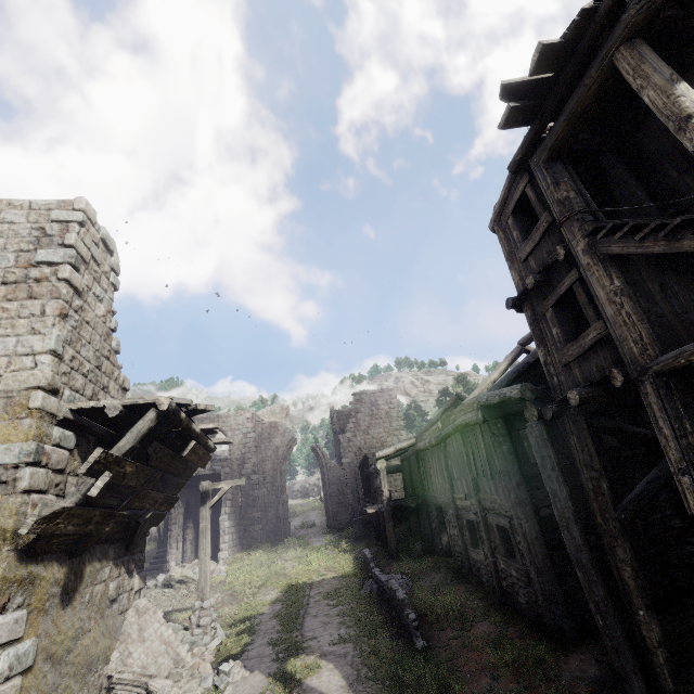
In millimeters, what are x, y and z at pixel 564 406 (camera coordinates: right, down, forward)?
(4770, 1297, 7613)

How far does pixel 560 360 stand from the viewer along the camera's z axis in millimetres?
7609

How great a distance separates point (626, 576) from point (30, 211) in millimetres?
14510

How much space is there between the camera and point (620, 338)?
5957mm

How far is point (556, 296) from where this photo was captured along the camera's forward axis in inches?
300

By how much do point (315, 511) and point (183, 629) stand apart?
3117cm

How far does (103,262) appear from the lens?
9.08 meters

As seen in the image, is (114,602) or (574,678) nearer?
(574,678)

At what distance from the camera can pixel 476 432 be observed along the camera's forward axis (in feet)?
37.1

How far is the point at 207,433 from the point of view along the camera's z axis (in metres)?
10.1

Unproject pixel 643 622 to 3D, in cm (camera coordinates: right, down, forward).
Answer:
(528, 491, 618)

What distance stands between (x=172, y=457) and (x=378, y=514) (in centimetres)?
1671

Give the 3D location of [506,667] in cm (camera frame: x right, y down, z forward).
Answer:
(334, 670, 725)

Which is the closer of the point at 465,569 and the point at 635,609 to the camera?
the point at 635,609

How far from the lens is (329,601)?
41.0 ft

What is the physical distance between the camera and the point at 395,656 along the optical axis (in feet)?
26.4

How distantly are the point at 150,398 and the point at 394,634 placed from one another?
29.0 ft

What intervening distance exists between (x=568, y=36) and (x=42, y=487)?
11995 millimetres

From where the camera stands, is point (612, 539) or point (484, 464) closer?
point (612, 539)

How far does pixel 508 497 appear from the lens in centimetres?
935

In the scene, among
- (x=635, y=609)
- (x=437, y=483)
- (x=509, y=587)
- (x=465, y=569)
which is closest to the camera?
(x=635, y=609)

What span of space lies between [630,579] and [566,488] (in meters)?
1.71

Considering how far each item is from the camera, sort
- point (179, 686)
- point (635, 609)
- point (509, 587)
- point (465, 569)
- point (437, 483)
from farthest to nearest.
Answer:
point (437, 483), point (465, 569), point (509, 587), point (179, 686), point (635, 609)
